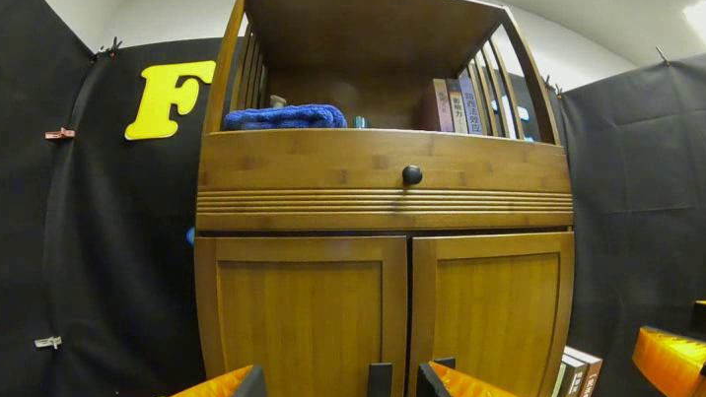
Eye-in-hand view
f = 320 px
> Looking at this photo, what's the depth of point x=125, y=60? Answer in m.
about 0.794 meters
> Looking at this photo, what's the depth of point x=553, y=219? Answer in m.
about 0.406 meters
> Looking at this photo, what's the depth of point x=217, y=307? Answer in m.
about 0.351 meters
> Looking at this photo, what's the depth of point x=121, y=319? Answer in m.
about 0.671 meters
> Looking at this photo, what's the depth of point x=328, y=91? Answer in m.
about 0.845 meters
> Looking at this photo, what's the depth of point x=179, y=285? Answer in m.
about 0.739 meters
